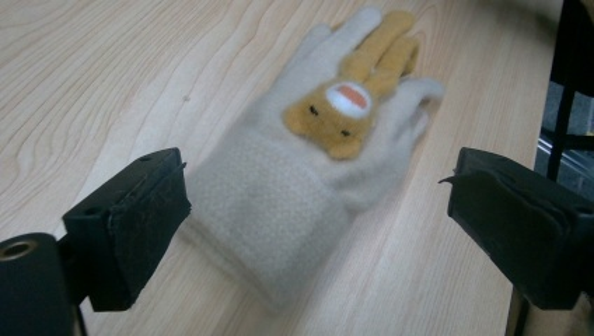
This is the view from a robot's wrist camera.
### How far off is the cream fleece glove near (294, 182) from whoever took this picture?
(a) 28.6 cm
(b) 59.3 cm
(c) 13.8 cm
(c) 13.8 cm

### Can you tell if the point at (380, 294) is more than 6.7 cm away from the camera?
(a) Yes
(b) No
(a) Yes

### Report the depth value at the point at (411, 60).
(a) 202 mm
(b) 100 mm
(a) 202 mm

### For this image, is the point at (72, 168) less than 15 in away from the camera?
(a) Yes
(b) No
(a) Yes

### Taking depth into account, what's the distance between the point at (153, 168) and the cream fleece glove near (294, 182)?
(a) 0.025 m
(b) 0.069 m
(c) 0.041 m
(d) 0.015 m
(b) 0.069 m

